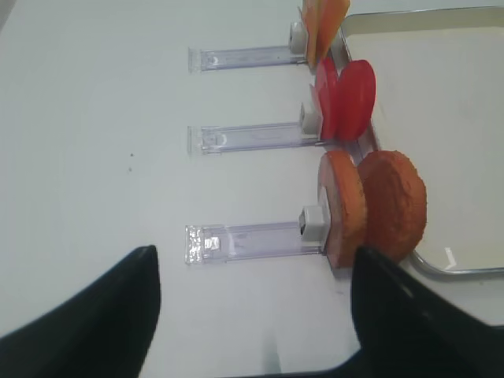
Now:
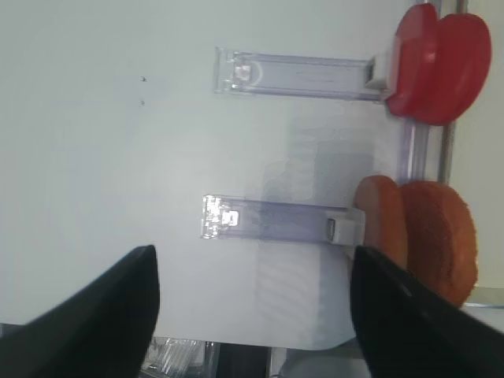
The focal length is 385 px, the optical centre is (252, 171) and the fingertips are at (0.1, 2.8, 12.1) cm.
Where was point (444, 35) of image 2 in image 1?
[343, 77]
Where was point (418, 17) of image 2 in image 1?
[323, 71]
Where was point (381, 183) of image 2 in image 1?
[334, 156]
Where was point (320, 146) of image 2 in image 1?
[281, 181]
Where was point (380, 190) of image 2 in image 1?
[334, 162]
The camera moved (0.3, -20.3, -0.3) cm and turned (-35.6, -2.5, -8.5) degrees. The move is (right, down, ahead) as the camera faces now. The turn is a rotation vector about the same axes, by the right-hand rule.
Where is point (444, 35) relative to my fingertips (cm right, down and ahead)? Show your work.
Match in image 1: (343, 77)
Lens distortion: small
With the camera's turn undone = (343, 77) rotated by (35.6, 2.5, 8.5) degrees = (452, -252)
Parallax in y = -252 − 35 = -287 px
Pixels from centre = -252 − 171 = -423 px
Depth = (focal length × move down − pixels from centre × move ahead) / parallax = (385 × (-20.3) − (-423) × (-0.3)) / (-287) = (-7815.5 − 126.9) / (-287) = -7942.4 / (-287) = 27.7 cm
Right of the camera ≈ 13.6 cm
Down from the camera ≈ -9.7 cm
Offset = (right, down, depth) − fingertips = (13.6, -9.7, 27.7) − (0.1, 2.8, 12.1) = (13.5, -12.5, 15.6) cm
Between the fingers? no
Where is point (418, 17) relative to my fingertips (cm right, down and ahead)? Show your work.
Match in image 1: (323, 71)
Lens distortion: small
With the camera's turn undone = (323, 71) rotated by (35.6, 2.5, 8.5) degrees = (427, -269)
Parallax in y = -269 − 17 = -286 px
Pixels from centre = -269 − 171 = -440 px
Depth = (focal length × move down − pixels from centre × move ahead) / parallax = (385 × (-20.3) − (-440) × (-0.3)) / (-286) = (-7815.5 − 132) / (-286) = -7947.5 / (-286) = 27.8 cm
Right of the camera ≈ 11.8 cm
Down from the camera ≈ -11.0 cm
Offset = (right, down, depth) − fingertips = (11.8, -11.0, 27.8) − (0.1, 2.8, 12.1) = (11.7, -13.8, 15.7) cm
Between the fingers? no
